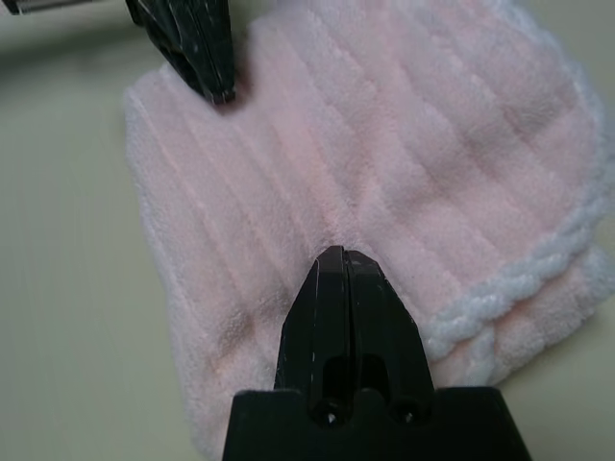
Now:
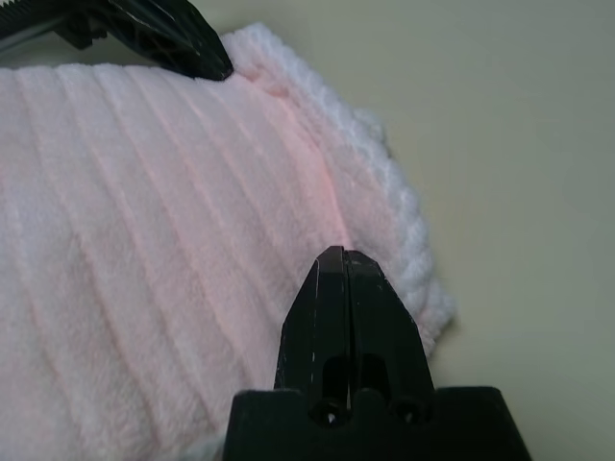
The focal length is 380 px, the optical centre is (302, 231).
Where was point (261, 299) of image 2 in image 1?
hidden
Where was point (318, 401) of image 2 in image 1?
on the gripper
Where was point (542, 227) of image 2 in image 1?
out of view
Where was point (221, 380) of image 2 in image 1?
hidden
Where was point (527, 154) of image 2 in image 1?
out of view
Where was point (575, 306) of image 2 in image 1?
out of view
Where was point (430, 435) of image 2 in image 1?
on the gripper
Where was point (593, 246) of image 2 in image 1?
out of view
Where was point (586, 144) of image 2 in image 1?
out of view
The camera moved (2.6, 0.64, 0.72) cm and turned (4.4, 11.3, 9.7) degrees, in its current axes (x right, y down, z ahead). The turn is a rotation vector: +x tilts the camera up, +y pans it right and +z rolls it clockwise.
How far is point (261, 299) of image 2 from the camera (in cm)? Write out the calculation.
Match in image 1: hidden, so can't triangulate
Estimated depth: about 15.5 cm
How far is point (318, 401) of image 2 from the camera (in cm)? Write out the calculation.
Match in image 1: it moves with the camera, so can't triangulate
Estimated depth: about 8.9 cm
